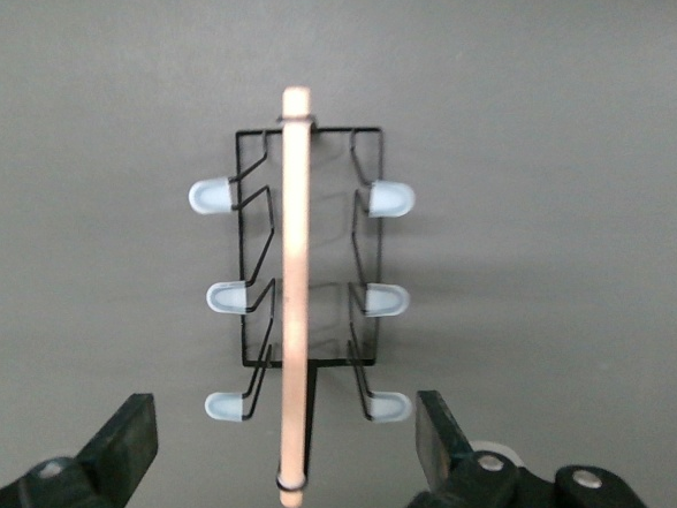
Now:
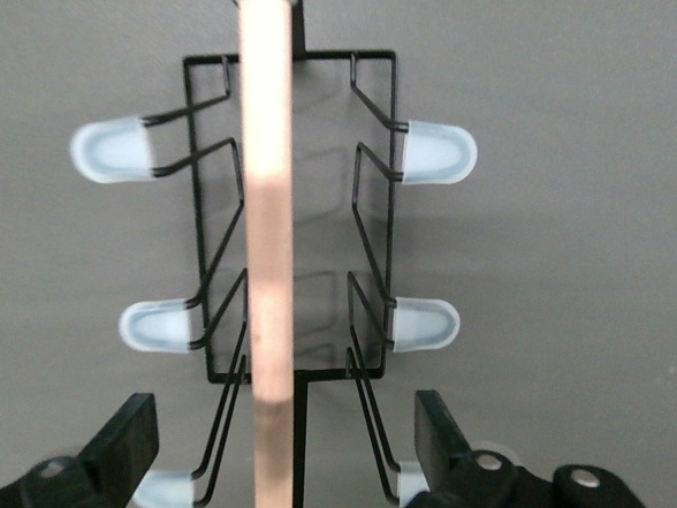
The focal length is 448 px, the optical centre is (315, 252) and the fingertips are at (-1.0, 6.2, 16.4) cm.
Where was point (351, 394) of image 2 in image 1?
[350, 377]
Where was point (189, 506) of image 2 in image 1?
[239, 417]
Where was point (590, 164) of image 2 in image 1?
[528, 205]
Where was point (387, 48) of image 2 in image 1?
[375, 126]
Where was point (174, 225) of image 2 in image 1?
[222, 246]
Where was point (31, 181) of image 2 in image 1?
[124, 214]
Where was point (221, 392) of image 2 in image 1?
[253, 372]
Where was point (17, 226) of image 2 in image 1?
[111, 246]
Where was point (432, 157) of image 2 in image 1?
[387, 202]
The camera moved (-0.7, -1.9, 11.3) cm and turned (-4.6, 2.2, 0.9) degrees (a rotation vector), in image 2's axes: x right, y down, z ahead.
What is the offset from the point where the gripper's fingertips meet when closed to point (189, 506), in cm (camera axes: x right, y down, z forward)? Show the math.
In image 1: (239, 417)
Lens distortion: small
With the camera's turn undone = (239, 417) rotated by (4.6, -2.2, -0.9) degrees = (226, 380)
Shift in y = 380 − 506 = -126 px
Pixels from centre = 380 − 252 = 128 px
Depth = (focal length × move down − pixels from centre × move ahead) / shift = (448 × (-1.9) − 128 × 11.3) / (-126) = (-851.2 − 1446.4) / (-126) = -2297.6 / (-126) = 18.2 cm
Right of the camera = (x − centre x) × depth / focal length = (189 − 315) × 18.2 / 448 = -5.1 cm
Down from the camera = (y − centre y) × depth / focal length = (506 − 252) × 18.2 / 448 = 10.3 cm
Offset = (right, down, depth) − fingertips = (-5.1, 10.3, 18.2) − (-1.0, 6.2, 16.4) = (-4.1, 4.1, 1.8) cm
Is that point where the fingertips would close? no
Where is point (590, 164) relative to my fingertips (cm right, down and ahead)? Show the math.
In image 1: (528, 205)
Lens distortion: small
With the camera's turn undone = (528, 205) rotated by (4.6, -2.2, -0.9) degrees = (509, 166)
Shift in x = 509 − 590 = -81 px
Pixels from centre = 509 − 315 = 194 px
Depth = (focal length × move right − pixels from centre × move ahead) / shift = (448 × (-0.7) − 194 × 11.3) / (-81) = (-313.6 − 2192.2) / (-81) = -2505.8 / (-81) = 30.9 cm
Right of the camera ≈ 19.2 cm
Down from the camera ≈ -6.2 cm
Offset = (right, down, depth) − fingertips = (19.2, -6.2, 30.9) − (-1.0, 6.2, 16.4) = (20.2, -12.4, 14.5) cm
Is that point where the fingertips would close? no
